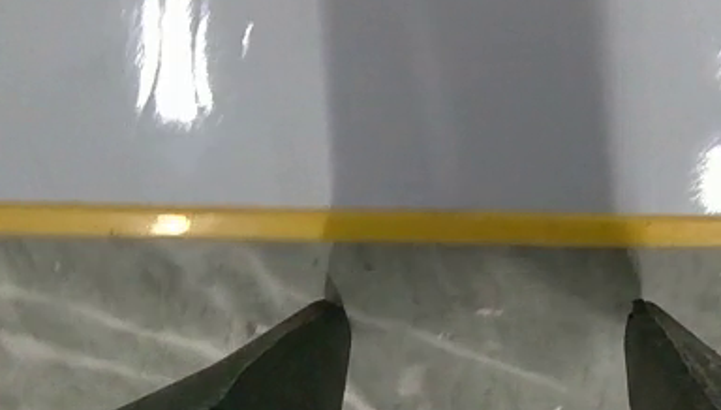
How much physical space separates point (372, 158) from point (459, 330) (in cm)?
3.9

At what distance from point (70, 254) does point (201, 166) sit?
32 millimetres

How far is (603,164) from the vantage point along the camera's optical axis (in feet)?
0.43

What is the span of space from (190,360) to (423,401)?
1.81 inches

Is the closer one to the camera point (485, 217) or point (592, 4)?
point (592, 4)

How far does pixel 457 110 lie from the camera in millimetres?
128

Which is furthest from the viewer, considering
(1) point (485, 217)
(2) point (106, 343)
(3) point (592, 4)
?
(2) point (106, 343)

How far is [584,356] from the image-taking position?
15.3 cm

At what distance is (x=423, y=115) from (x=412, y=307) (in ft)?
0.13

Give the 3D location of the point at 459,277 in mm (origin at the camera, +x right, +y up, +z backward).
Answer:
(18, -13, -146)

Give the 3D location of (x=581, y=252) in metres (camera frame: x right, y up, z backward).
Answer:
(0.039, -0.008, -0.140)

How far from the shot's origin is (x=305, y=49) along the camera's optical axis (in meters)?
0.13

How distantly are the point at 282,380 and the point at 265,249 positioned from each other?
3.8 centimetres

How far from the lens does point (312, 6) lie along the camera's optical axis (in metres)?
0.12

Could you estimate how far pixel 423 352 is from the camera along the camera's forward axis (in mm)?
157

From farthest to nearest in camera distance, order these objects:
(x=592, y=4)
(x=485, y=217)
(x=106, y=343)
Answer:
(x=106, y=343) > (x=485, y=217) > (x=592, y=4)

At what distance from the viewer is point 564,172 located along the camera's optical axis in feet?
0.43

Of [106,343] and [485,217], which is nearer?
[485,217]

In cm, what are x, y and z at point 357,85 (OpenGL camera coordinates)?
(0.0, 1.9, -12.9)

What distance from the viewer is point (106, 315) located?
161 mm

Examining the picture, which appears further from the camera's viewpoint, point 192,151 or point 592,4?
point 192,151

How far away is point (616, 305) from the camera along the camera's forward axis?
5.72 inches

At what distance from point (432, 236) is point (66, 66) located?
0.06 metres
